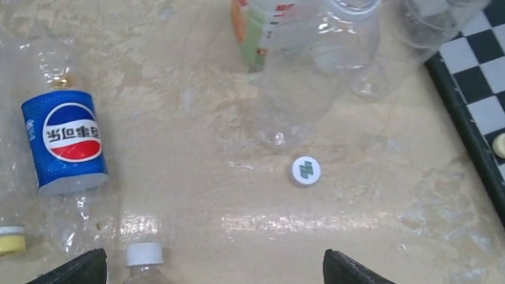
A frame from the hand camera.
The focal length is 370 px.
Would packing the white cap seen at 139,253 away shrink the tally of items right of the gripper in the camera's view?

No.

In a vertically flipped version of this photo, is the white cap seen at 139,253 on the left or right?

Left.

